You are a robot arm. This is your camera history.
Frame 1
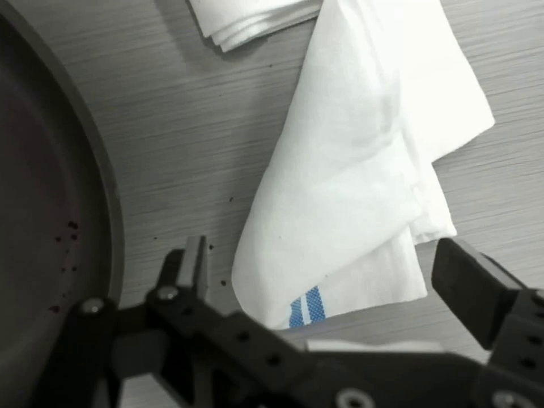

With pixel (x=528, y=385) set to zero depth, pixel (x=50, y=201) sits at 17.8 centimeters.
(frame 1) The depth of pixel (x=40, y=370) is 27.4 centimeters.
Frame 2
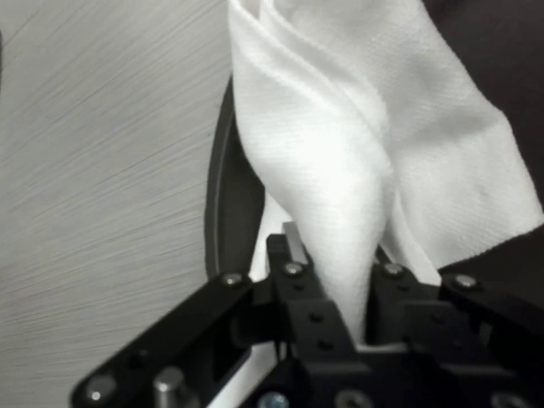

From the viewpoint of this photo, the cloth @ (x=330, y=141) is 14.2 centimeters away.
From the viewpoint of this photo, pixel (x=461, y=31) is 17.3 centimeters away.
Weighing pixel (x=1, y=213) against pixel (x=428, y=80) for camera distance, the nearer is pixel (x=428, y=80).
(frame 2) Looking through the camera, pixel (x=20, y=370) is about 39.6 centimeters away.
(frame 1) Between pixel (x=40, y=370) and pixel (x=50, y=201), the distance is 11.9 centimeters.
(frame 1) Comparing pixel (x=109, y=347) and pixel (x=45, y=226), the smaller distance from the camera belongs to pixel (x=109, y=347).
